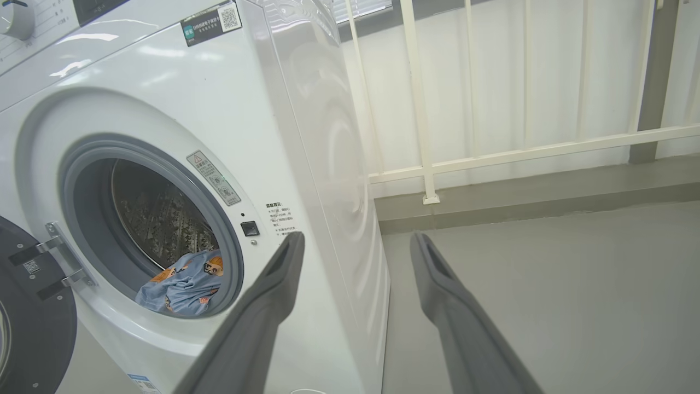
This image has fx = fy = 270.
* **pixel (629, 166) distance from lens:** 1.085 m
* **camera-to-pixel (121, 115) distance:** 0.342 m
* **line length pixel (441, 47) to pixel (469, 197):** 0.633 m
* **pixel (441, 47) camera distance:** 1.067 m
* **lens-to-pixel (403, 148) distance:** 1.264 m
